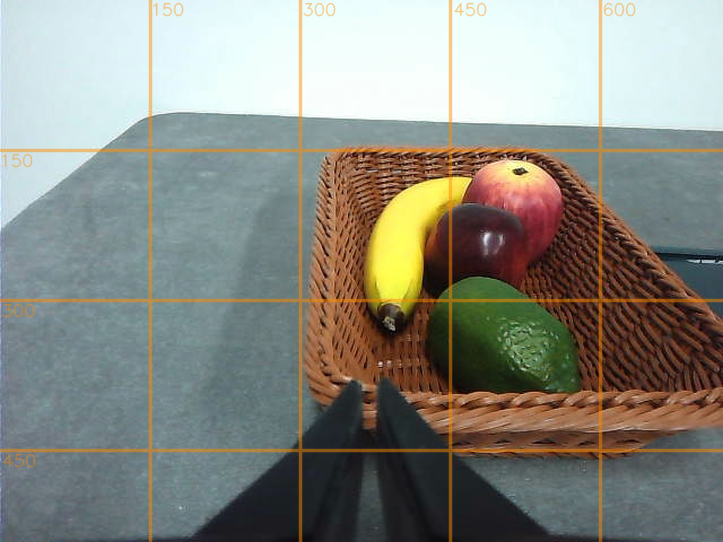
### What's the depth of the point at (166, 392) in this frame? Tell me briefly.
I'd estimate 273 mm.

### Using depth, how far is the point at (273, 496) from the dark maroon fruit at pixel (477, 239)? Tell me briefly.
Close to 242 mm.

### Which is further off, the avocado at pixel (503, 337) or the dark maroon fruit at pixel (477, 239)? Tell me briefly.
The dark maroon fruit, I'd say.

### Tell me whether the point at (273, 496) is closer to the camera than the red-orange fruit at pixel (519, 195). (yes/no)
yes

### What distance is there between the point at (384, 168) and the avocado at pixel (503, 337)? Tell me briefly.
I get 217 mm.

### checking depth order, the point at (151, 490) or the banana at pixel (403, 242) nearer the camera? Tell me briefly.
The point at (151, 490) is closest.

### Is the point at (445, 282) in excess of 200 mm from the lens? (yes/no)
yes

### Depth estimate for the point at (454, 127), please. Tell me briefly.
That's 682 mm.

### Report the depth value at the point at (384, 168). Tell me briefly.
The camera is 416 mm from the point at (384, 168).

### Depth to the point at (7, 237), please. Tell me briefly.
Somewhere near 399 mm.

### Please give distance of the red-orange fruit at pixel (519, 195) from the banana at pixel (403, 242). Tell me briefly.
The distance is about 83 mm.

